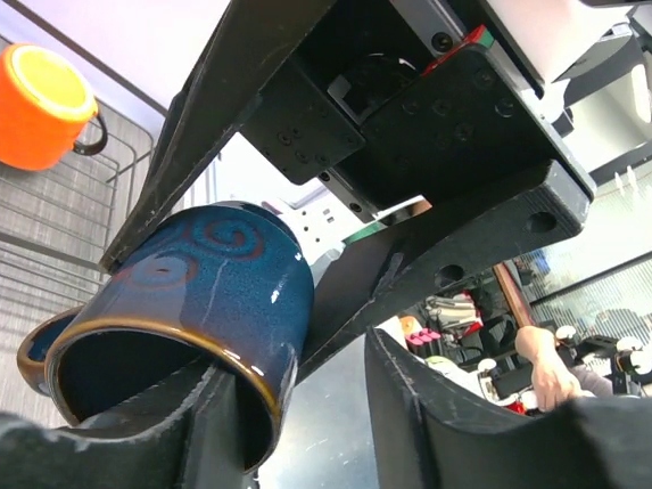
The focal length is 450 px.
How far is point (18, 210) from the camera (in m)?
0.442
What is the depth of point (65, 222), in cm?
47.9
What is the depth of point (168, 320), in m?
0.102
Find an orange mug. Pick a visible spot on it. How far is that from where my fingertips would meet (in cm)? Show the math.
Where the fingertips would meet: pixel (308, 331), depth ≈ 14.9 cm
Orange mug: pixel (30, 107), depth ≈ 38.8 cm
Forward = object depth - fingertip depth = 38.8 - 14.9 = 23.9 cm
Right of the fingertips ≈ -25.0 cm
Down from the fingertips ≈ -16.6 cm
Straight-line distance = sqrt(forward^2 + right^2 + down^2) = sqrt(23.9^2 + (-25.0)^2 + (-16.6)^2) = 38.4 cm
